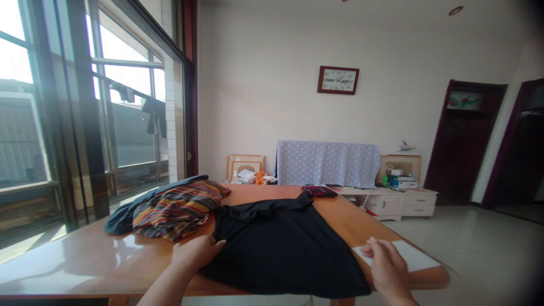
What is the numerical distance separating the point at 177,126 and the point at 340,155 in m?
1.97

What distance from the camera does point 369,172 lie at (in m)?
1.84

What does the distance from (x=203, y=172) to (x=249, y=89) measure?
160.1 cm

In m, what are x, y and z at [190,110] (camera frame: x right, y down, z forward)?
(-0.901, -0.669, 1.467)

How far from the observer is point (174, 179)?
1682 mm

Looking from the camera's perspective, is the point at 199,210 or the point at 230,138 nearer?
the point at 199,210

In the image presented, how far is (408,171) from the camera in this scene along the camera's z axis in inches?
87.16

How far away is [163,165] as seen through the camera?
11.224ft

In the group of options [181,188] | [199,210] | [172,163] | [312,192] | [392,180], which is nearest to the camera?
[199,210]

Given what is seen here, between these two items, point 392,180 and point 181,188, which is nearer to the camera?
point 181,188

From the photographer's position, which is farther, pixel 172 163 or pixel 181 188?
pixel 172 163

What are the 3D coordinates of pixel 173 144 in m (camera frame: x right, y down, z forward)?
(-1.156, -0.197, 1.566)

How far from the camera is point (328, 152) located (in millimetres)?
1709

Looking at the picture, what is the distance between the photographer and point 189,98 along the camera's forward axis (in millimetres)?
1435

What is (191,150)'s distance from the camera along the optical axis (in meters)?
1.57

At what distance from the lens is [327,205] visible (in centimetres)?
75.2

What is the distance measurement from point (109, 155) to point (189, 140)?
212.6 centimetres

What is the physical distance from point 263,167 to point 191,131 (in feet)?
3.41

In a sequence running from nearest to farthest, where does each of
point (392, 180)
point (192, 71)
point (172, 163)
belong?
point (192, 71) < point (172, 163) < point (392, 180)

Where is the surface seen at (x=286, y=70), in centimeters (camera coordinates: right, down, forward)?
(16.1, -137.3, 163.2)

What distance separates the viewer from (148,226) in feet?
1.63

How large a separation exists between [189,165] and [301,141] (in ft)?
4.50

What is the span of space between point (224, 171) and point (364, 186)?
1.92m
